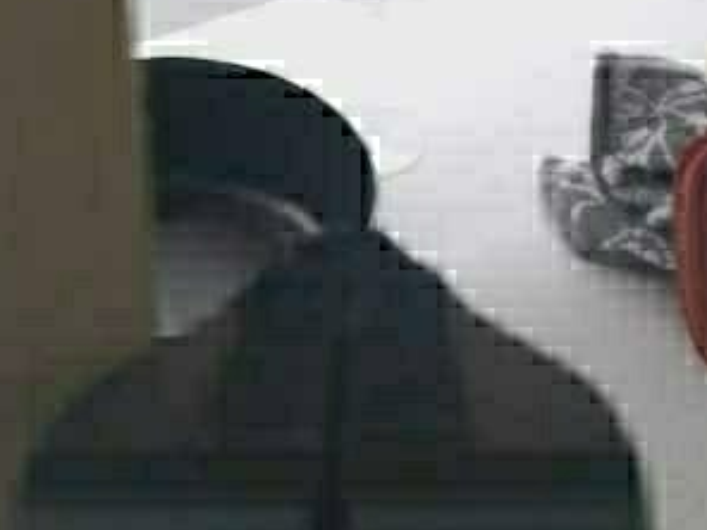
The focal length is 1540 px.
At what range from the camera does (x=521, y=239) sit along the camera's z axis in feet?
3.35

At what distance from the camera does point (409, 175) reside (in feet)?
3.48

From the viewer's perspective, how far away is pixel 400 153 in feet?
3.51

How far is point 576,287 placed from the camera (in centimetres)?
99.2

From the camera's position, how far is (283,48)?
1.12 meters

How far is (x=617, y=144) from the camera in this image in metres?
1.01

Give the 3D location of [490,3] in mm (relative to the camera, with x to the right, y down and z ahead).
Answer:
(108, -208, 1221)

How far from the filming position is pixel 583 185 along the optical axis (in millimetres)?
1034

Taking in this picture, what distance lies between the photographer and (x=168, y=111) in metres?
0.94

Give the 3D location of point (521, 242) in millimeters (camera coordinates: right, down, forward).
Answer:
(111, -15, 1021)

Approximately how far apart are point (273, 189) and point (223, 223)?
3.9 cm

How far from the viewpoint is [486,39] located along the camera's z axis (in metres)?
1.19

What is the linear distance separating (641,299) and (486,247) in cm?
10.7

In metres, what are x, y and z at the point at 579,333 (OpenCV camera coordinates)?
(0.140, 0.043, 0.962)
